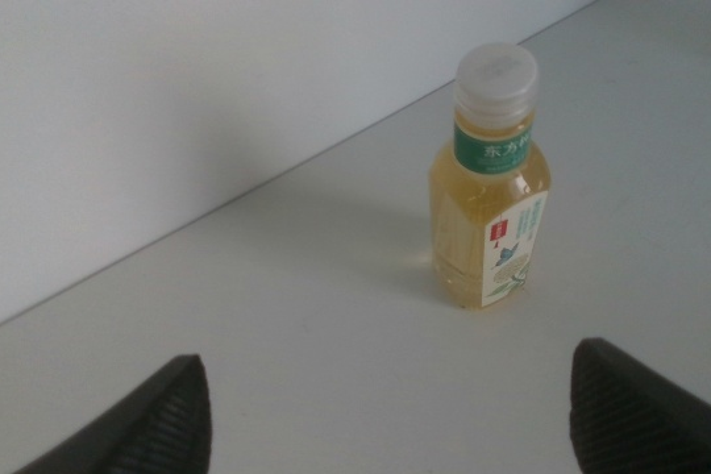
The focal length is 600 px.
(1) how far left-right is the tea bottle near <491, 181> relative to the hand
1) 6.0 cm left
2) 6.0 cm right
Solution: 2
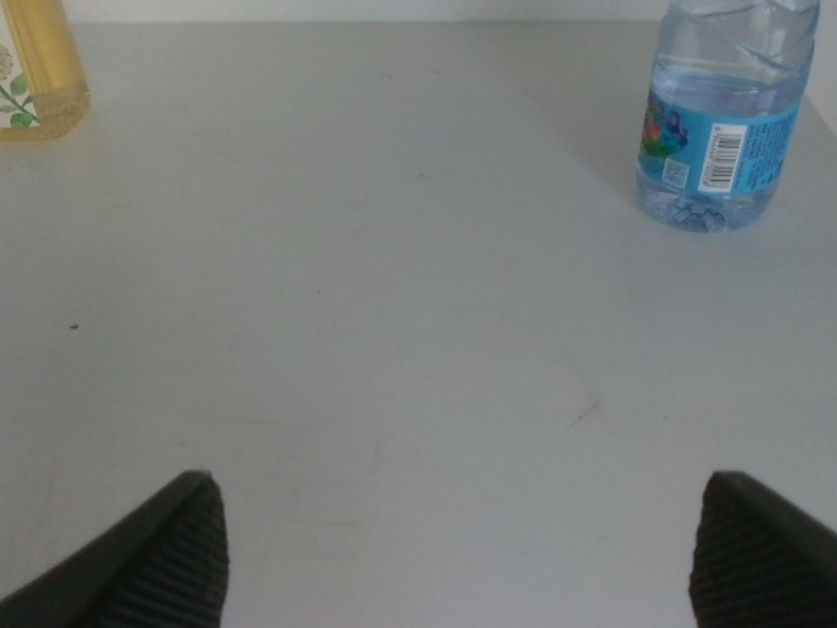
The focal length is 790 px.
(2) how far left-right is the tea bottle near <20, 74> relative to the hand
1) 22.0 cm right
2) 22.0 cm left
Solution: 2
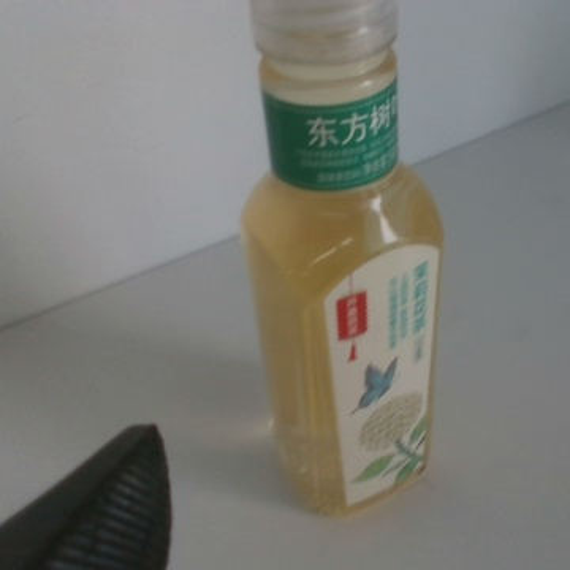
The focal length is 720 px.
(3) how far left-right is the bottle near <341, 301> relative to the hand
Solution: 1.2 cm left
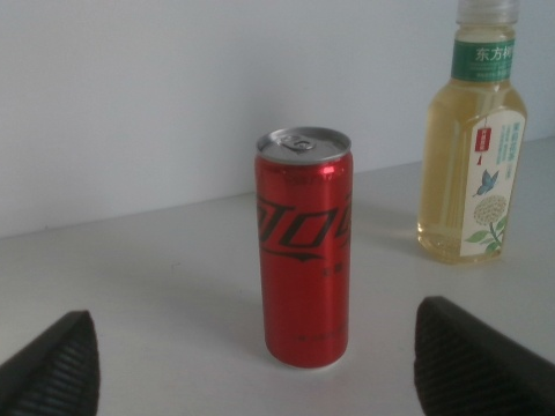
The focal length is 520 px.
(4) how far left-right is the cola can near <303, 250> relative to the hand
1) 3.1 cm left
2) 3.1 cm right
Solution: 2
